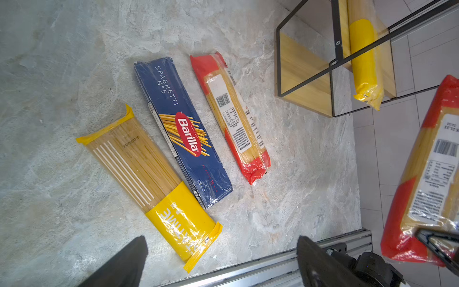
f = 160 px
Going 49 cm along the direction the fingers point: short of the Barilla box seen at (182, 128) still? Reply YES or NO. NO.
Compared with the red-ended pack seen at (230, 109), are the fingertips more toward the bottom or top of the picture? Bottom.
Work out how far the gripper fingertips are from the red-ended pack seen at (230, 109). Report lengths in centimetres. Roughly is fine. About 30 cm.
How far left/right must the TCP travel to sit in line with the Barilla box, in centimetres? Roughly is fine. Left 7 cm.
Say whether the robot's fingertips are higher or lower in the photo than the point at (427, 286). Higher.
